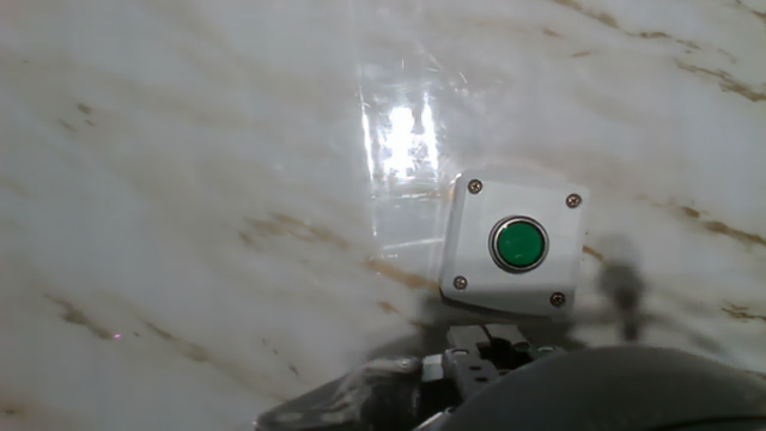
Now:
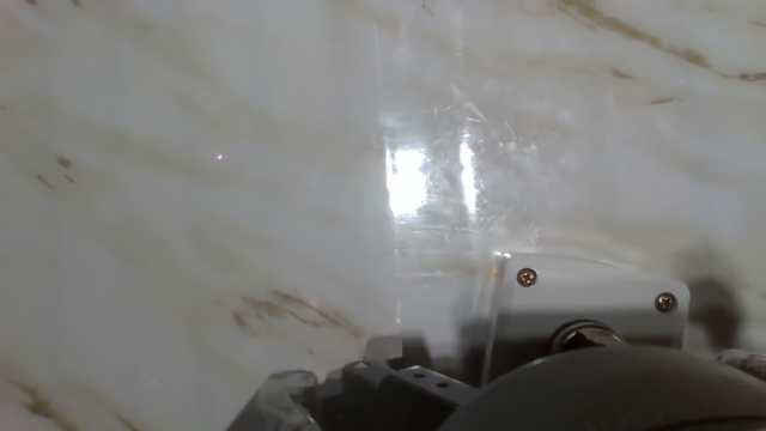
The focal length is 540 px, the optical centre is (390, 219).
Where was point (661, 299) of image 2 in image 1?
[570, 199]
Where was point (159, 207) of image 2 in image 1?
[171, 146]
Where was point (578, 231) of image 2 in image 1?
[516, 159]
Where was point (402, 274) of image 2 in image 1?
[378, 197]
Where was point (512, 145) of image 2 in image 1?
[465, 90]
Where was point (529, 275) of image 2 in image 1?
[477, 185]
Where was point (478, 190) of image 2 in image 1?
[438, 128]
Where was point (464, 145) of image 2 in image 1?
[427, 91]
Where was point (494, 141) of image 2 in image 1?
[451, 88]
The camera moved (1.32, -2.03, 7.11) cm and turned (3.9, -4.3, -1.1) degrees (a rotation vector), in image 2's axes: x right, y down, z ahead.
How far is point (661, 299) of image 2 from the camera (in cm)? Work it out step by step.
In image 1: (570, 199)
Lens distortion: small
With the camera's turn undone = (570, 199) rotated by (-3.9, 4.3, 1.1) degrees = (616, 240)
Parallax in y = 240 - 299 = -59 px
Pixels from centre = 240 - 219 = 21 px
Depth = (focal length * move down - pixels from centre * move ahead) / parallax = (540 * (-2.03) - 21 * 7.11) / (-59) = (-1096.2 - 149.31) / (-59) = -1245.51 / (-59) = 21.1 cm
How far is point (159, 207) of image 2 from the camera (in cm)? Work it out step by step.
In image 1: (171, 146)
Lens distortion: small
With the camera's turn undone = (171, 146) rotated by (-3.9, 4.3, 1.1) degrees = (219, 181)
Parallax in x = 219 - 159 = 60 px
Pixels from centre = 219 - 390 = -171 px
Depth = (focal length * move right - pixels from centre * move ahead) / parallax = (540 * 1.32 - (-171) * 7.11) / 60 = (712.8 - (-1215.81)) / 60 = 1928.61 / 60 = 32.1 cm
